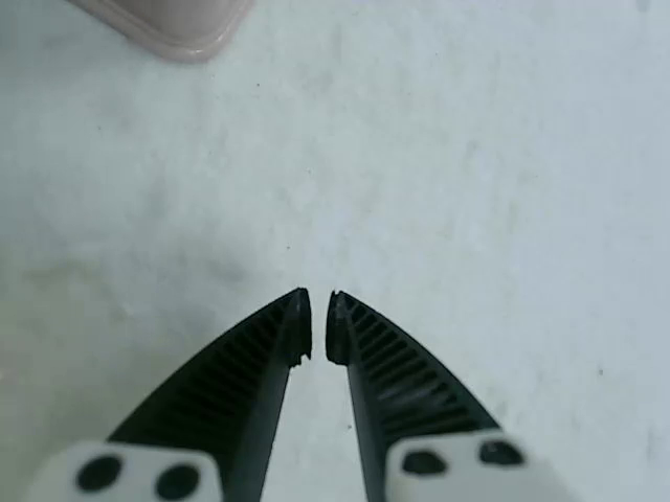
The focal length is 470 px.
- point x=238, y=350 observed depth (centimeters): 11
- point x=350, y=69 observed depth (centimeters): 22
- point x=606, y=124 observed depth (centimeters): 28
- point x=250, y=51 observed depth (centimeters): 20
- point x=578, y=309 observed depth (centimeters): 26
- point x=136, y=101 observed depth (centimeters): 19
